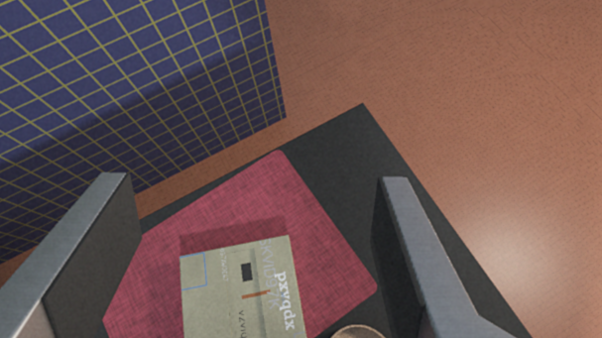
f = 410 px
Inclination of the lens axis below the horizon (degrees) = 70
